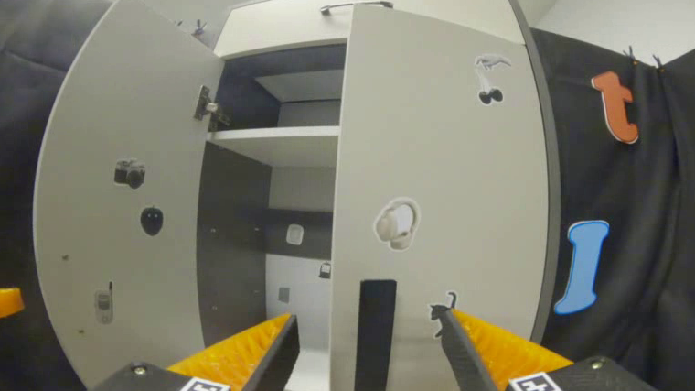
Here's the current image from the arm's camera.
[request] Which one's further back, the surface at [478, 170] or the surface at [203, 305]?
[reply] My answer is the surface at [203, 305].
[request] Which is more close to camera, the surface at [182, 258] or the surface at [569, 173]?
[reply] That's the surface at [182, 258].
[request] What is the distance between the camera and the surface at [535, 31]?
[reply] 0.68 m, roughly.
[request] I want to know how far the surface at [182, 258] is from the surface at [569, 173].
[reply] Close to 0.90 m.
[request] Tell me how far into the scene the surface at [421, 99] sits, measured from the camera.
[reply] Estimated at 0.30 m.
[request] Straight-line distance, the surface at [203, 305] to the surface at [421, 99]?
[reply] I'd say 0.48 m.
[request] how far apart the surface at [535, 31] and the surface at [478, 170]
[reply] I get 0.83 m.
